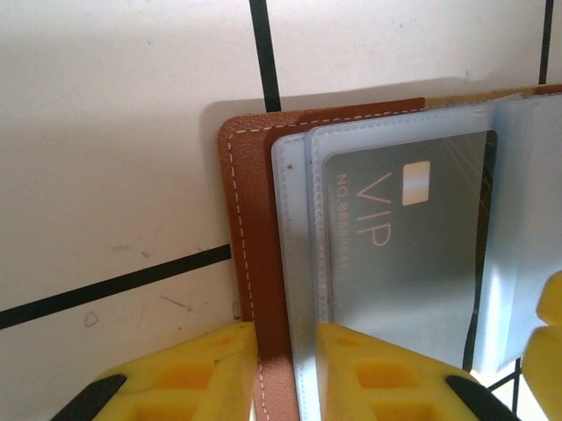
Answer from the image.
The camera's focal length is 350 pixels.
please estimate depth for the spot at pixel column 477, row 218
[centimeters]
10.5
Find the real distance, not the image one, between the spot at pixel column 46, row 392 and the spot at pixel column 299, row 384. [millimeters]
62
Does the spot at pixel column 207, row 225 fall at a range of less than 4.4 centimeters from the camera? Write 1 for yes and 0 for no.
0
